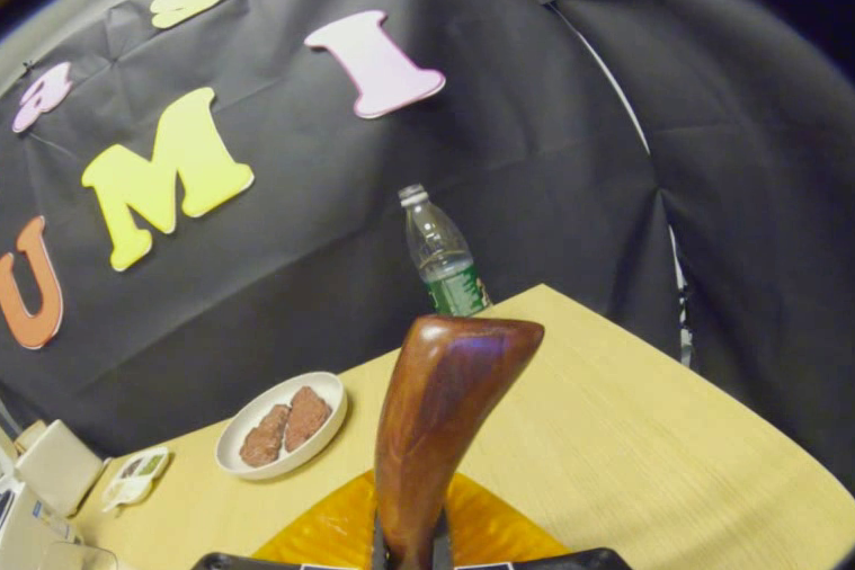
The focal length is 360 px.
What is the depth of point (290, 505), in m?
0.298
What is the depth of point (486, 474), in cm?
24.9
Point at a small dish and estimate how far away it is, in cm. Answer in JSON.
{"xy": [131, 475], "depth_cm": 45.5}
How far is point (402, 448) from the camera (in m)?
0.080
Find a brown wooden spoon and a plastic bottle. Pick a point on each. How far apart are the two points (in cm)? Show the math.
Brown wooden spoon: pixel (436, 422), depth: about 7.6 cm
Plastic bottle: pixel (443, 259), depth: about 37.1 cm
Gap in the image plane: about 11.0 cm
Depth gap = 37.1 - 7.6 = 29.5 cm
Distance = sqrt(gap in the image plane^2 + depth gap^2) = sqrt(11.0^2 + 29.5^2) = 31.5 cm
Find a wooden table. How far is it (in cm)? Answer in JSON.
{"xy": [649, 479], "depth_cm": 17.2}
